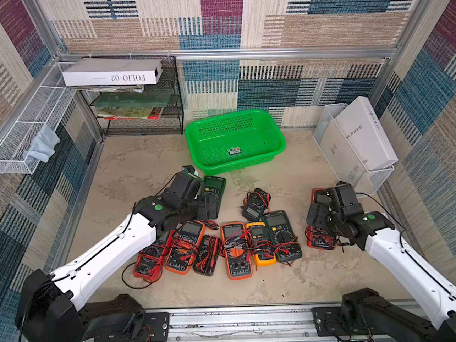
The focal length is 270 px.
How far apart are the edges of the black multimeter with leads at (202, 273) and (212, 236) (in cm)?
11.6
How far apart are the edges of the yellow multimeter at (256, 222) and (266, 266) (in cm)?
14.4
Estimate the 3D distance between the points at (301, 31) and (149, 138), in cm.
74.9
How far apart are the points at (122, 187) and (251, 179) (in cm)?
50.7
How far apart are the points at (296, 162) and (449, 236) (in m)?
0.532
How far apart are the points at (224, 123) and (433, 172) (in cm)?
75.4
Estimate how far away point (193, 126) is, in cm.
114.2
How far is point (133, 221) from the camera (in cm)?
52.7
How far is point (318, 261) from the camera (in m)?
0.866
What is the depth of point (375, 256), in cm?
54.9
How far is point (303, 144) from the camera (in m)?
1.188
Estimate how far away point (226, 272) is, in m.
0.831
